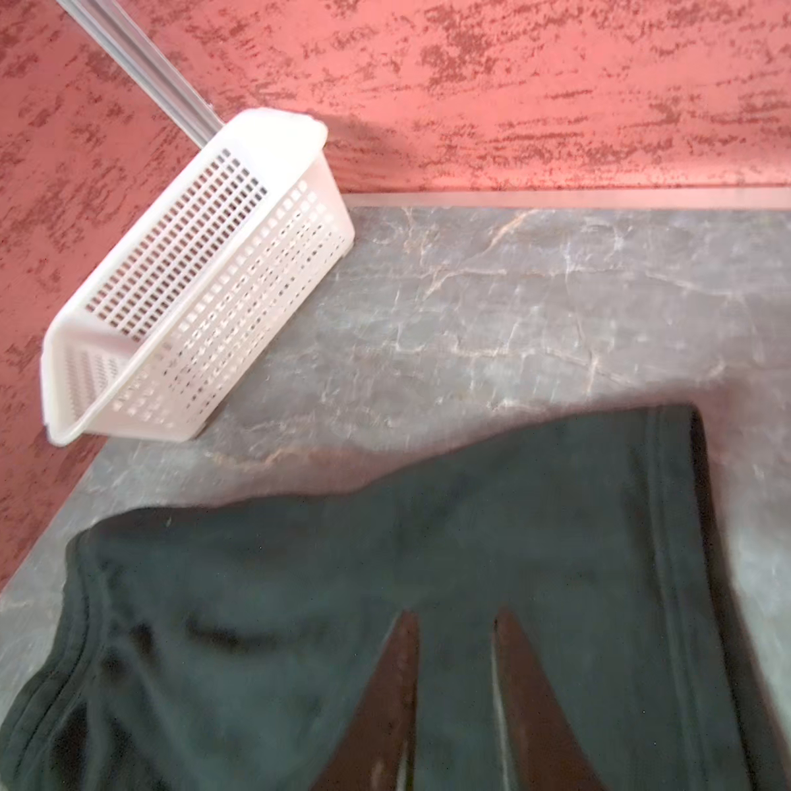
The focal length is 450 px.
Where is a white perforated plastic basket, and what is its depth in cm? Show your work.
Position in the image: (211, 270)
Opposite edges: (75, 438), (326, 131)
Span in pixels = sqrt((326 - 75)**2 + (438 - 131)**2) = 397 px
Physical span ~ 32.2 cm
Distance from the camera = focal length * physical span / span in pixels = 450 * 32.2 / 397 = 36.5 cm
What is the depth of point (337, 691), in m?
0.25
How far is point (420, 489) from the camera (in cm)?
27.4
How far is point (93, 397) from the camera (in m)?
0.43
